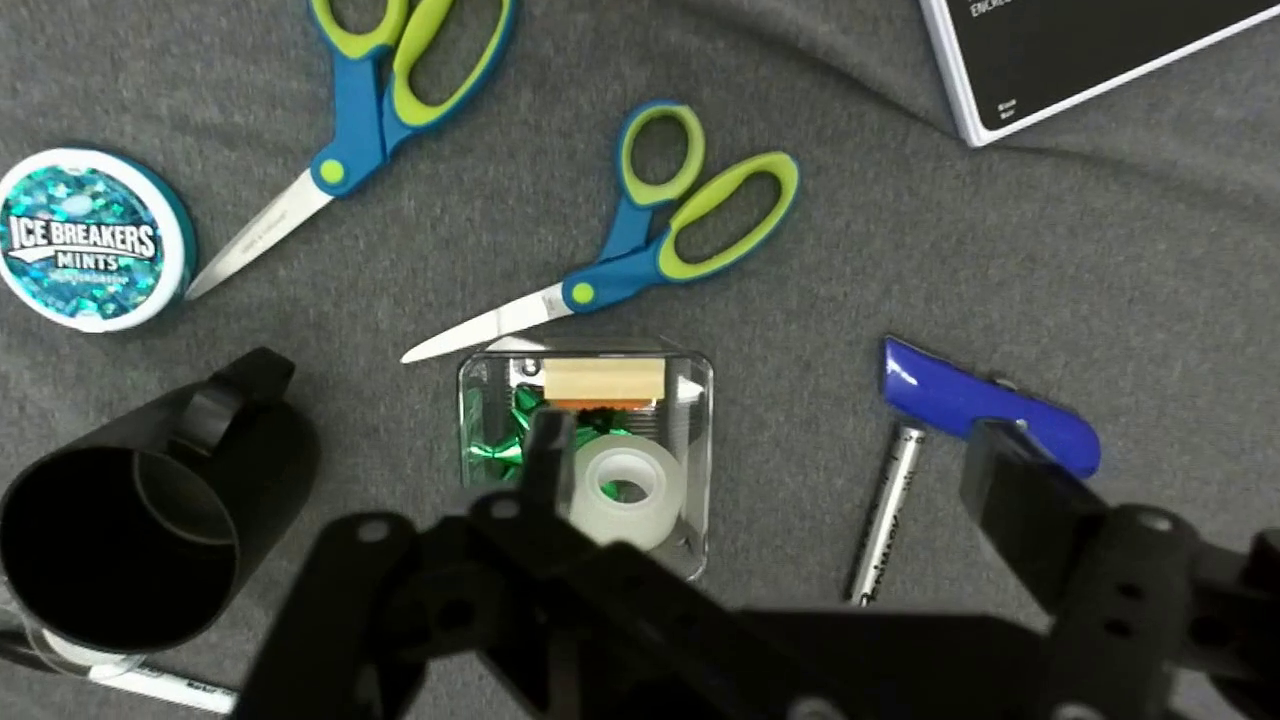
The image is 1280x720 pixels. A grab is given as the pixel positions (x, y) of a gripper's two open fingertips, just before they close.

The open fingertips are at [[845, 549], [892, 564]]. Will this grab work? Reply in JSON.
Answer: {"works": true}

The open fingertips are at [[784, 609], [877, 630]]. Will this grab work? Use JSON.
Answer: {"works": false, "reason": "misses"}

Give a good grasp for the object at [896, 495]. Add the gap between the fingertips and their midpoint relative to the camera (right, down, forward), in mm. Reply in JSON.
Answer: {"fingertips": [[851, 505], [913, 514]], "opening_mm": 35, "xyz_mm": [129, 78, 392]}

